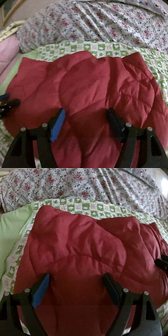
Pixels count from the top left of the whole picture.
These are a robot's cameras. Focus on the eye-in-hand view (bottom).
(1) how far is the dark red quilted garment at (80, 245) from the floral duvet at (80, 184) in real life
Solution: Just about 373 millimetres.
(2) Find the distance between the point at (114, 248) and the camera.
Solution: 138 millimetres from the camera.
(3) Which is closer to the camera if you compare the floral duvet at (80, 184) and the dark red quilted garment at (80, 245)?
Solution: The dark red quilted garment is closer to the camera.
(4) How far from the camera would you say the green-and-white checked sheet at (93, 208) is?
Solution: Around 385 millimetres.
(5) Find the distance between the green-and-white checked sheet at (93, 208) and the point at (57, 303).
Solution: Approximately 438 millimetres.
